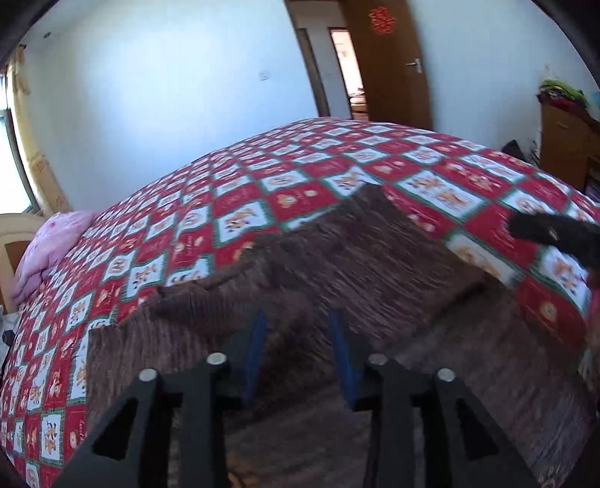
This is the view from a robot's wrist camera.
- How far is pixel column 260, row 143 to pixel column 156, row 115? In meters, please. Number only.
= 1.363
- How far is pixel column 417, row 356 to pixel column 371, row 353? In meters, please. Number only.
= 0.078
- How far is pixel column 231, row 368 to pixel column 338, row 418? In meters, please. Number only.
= 0.088
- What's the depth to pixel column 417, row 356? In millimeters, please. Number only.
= 129
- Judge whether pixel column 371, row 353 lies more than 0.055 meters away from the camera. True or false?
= true
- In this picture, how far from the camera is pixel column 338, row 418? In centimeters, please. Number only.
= 11.1
